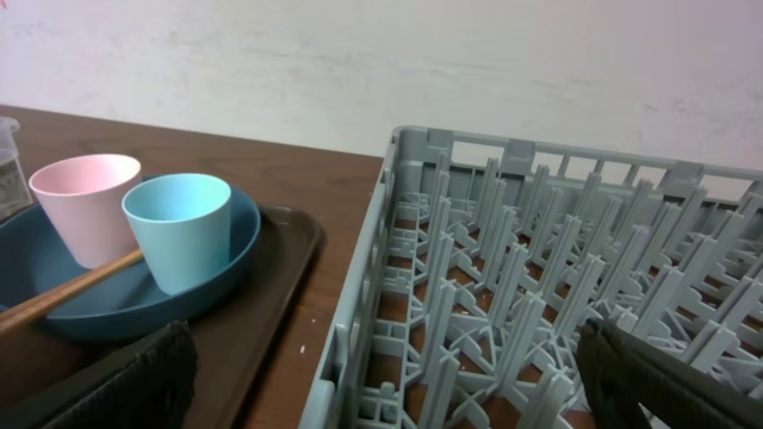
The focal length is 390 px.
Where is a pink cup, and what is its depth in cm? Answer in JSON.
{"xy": [86, 174], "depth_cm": 33.6}
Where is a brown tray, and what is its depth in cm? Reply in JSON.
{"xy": [234, 331], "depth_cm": 30.0}
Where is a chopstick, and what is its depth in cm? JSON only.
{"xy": [32, 309], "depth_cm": 22.9}
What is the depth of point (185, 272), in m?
0.297
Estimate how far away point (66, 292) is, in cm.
24.8
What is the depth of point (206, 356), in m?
0.279
